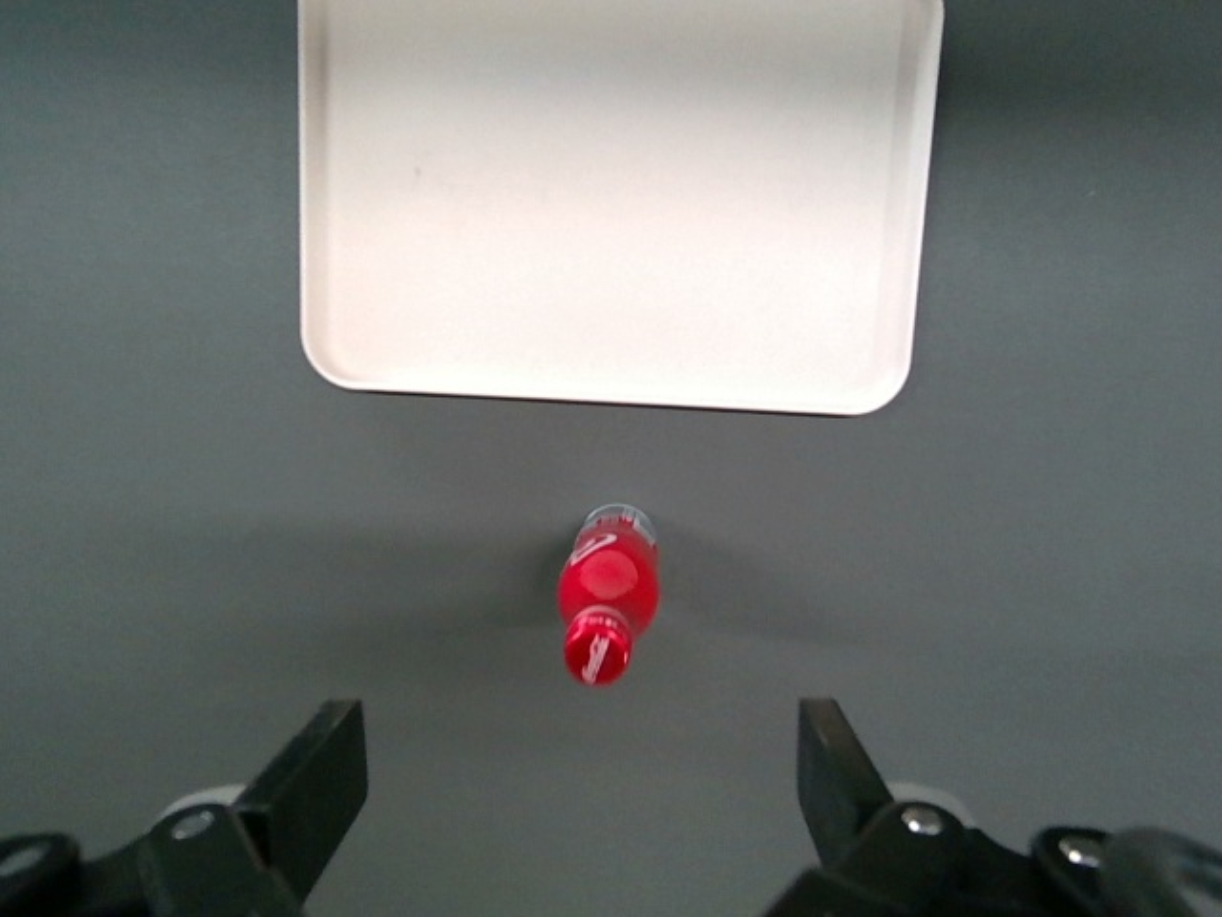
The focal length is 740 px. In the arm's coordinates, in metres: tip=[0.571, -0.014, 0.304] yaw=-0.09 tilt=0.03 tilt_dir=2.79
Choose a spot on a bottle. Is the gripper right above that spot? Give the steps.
Bottle: at (611, 597)
Spot straight below the gripper: (622, 485)
Offset right in the image ≈ -0.001 m
Offset up in the image ≈ -0.029 m
Image right, in the arm's axes = (cos(yaw), sin(yaw)) = (cos(-0.09), sin(-0.09)) = (0.996, -0.090)
Image up, in the arm's axes = (-sin(yaw), cos(yaw)) = (0.090, 0.996)
Move = offset right × image right + offset up × image up = -0.001 × (0.996, -0.090) + (-0.029) × (0.090, 0.996) = (-0.004, -0.029) m
New position = tip + move = (0.571, -0.014) + (-0.004, -0.029) = (0.567, -0.043) m
Length of the move = √((-0.004)² + (-0.029)²) = 0.029 m
Lined up (within 0.02 m)? 0.029 ≥ 0.02, so no
